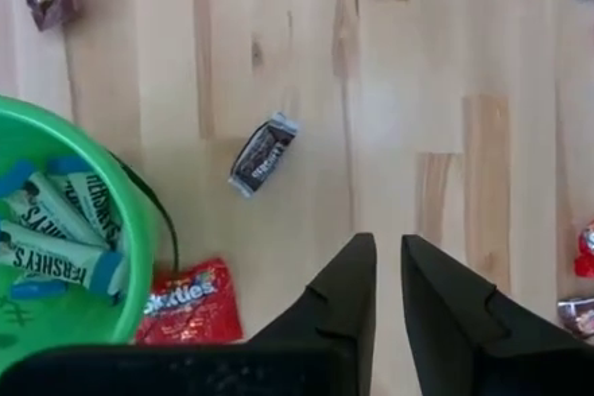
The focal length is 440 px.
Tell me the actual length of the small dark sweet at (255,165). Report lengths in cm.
6.6
